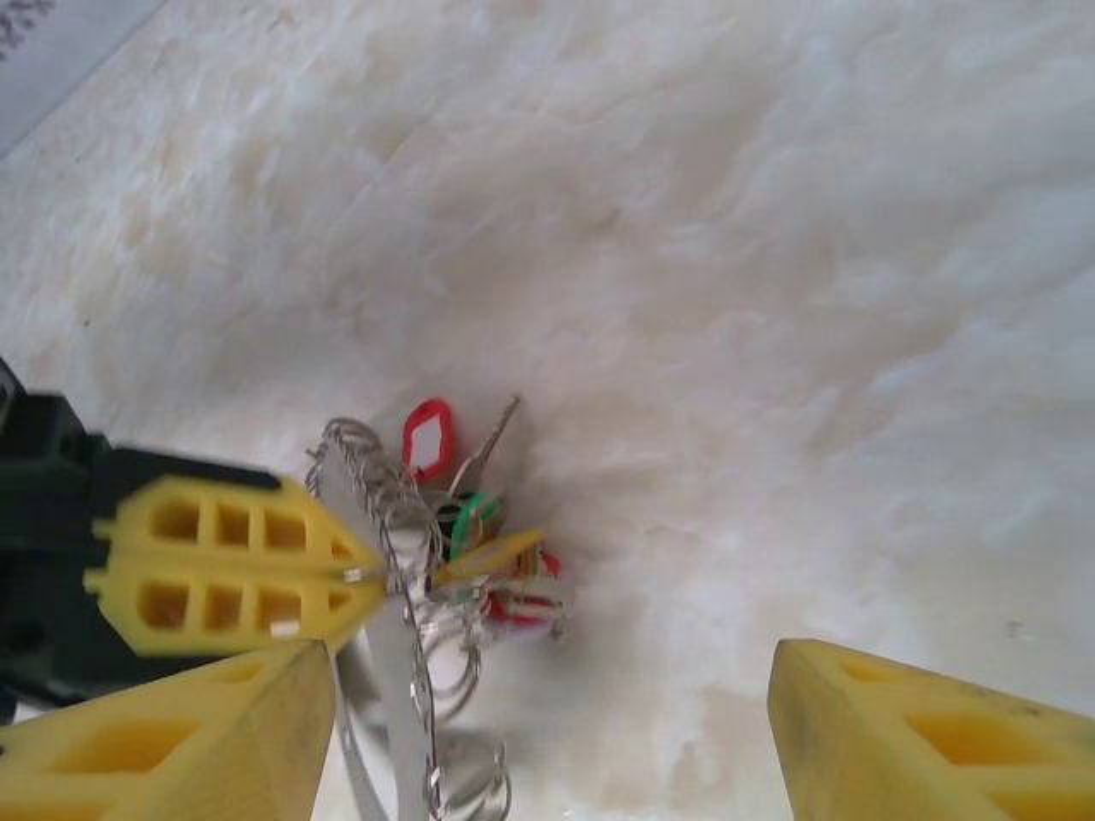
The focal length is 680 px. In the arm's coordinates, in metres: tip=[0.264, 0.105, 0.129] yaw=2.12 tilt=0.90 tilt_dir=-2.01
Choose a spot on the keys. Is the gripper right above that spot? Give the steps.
Keys: at (471, 513)
Where the gripper would land: (789, 633)
Offset right in the picture ≈ -0.099 m
Offset up in the picture ≈ 0.038 m
Picture right, in the arm's axes = (cos(yaw), sin(yaw)) = (cos(2.12), sin(2.12)) = (-0.522, 0.853)
Picture up, in the arm's axes = (-sin(yaw), cos(yaw)) = (-0.853, -0.522)
Move = offset right × picture right + offset up × picture up = -0.099 × (-0.522, 0.853) + 0.038 × (-0.853, -0.522) = (0.019, -0.104) m
Goal = tip + move = (0.264, 0.105) + (0.019, -0.104) = (0.283, 0.001) m
Length of the move = √(0.019² + (-0.104)²) = 0.106 m
Lined up (within 0.02 m)? 0.106 ≥ 0.02, so no
